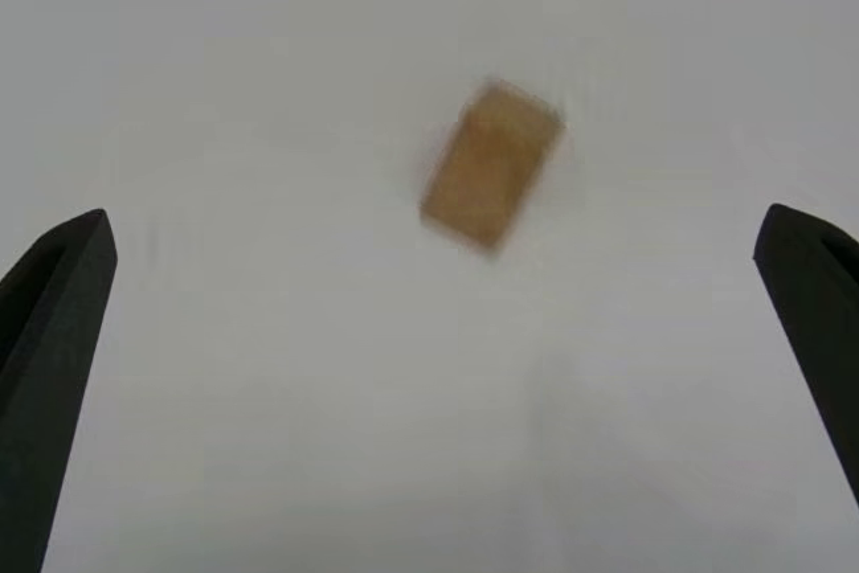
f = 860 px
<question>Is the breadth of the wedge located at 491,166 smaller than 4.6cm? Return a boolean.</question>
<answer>True</answer>
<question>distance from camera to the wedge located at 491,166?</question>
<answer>23cm.</answer>
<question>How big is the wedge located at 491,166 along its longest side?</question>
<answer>close to 5cm</answer>
